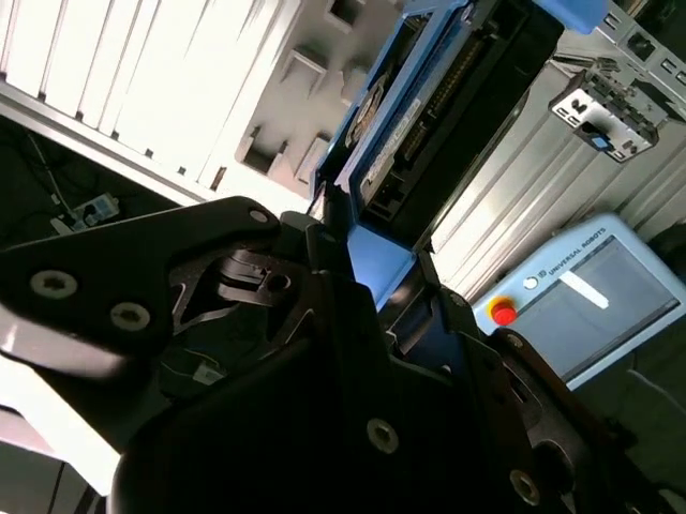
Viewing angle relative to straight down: 30 degrees
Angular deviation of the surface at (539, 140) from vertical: 90 degrees
